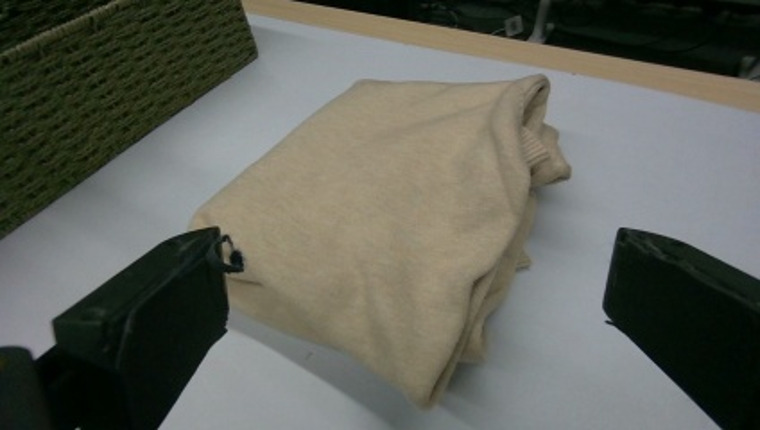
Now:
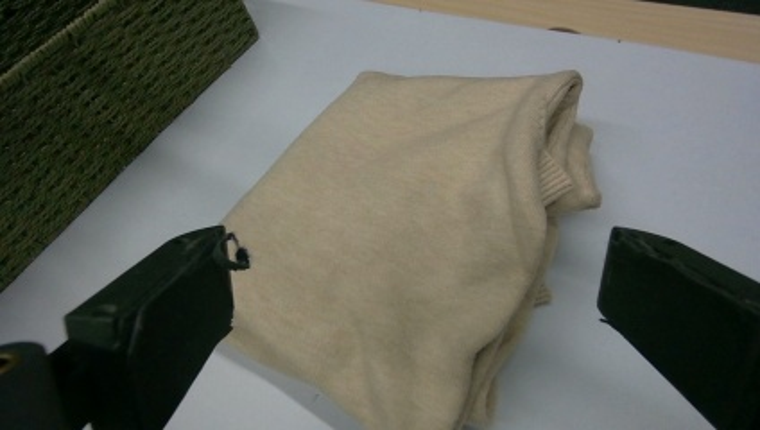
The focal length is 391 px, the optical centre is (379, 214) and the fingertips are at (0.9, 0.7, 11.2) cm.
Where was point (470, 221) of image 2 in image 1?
[462, 181]
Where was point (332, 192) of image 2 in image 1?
[335, 162]
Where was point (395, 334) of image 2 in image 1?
[396, 273]
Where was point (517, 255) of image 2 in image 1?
[506, 201]
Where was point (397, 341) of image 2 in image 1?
[398, 279]
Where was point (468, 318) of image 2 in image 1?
[463, 259]
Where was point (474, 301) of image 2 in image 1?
[468, 245]
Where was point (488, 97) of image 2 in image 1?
[472, 95]
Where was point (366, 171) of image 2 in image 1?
[366, 146]
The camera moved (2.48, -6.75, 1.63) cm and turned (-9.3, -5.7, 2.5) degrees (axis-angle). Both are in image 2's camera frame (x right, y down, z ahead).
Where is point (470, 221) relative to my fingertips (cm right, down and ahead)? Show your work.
In image 1: (462, 181)
Lens distortion: small
Without the rotation = (462, 181) rotated by (9.3, 5.7, -2.5) degrees = (504, 109)
Parallax in y = 109 - 221 = -112 px
Pixels from centre = 109 - 214 = -105 px
Depth = (focal length * move down - pixels from centre * move ahead) / parallax = (391 * (-6.75) - (-105) * 1.63) / (-112) = (-2639.25 - (-171.15)) / (-112) = -2468.1 / (-112) = 22.0 cm
Right of the camera = (x - centre x) * depth / focal length = (470 - 379) * 22.0 / 391 = 5.1 cm
Down from the camera = (y - centre y) * depth / focal length = (221 - 214) * 22.0 / 391 = 0.4 cm
Offset = (right, down, depth) - fingertips = (5.1, 0.4, 22.0) - (0.9, 0.7, 11.2) = (4.2, -0.3, 10.8) cm
Would the fingertips close on that exact spot? no
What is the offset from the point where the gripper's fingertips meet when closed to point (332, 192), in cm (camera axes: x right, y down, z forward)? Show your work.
In image 1: (335, 162)
Lens distortion: small
Without the rotation = (335, 162) rotated by (9.3, 5.7, -2.5) degrees = (370, 97)
Parallax in y = 97 - 192 = -95 px
Pixels from centre = 97 - 214 = -117 px
Depth = (focal length * move down - pixels from centre * move ahead) / parallax = (391 * (-6.75) - (-117) * 1.63) / (-95) = (-2639.25 - (-190.71)) / (-95) = -2448.54 / (-95) = 25.8 cm
Right of the camera = (x - centre x) * depth / focal length = (332 - 379) * 25.8 / 391 = -3.1 cm
Down from the camera = (y - centre y) * depth / focal length = (192 - 214) * 25.8 / 391 = -1.5 cm
Offset = (right, down, depth) - fingertips = (-3.1, -1.5, 25.8) - (0.9, 0.7, 11.2) = (-4.0, -2.2, 14.6) cm
Would the fingertips close on that exact spot? no
